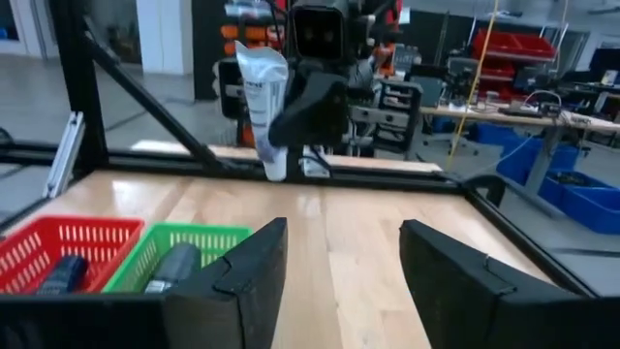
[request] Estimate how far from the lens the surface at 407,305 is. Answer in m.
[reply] approx. 0.36 metres
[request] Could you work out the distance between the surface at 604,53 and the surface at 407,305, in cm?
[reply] approx. 537 centimetres
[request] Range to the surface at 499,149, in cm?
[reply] approx. 391 centimetres
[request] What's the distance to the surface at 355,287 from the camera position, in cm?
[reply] approx. 37 centimetres
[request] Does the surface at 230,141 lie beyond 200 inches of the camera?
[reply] no
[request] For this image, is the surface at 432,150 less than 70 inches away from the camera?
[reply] no
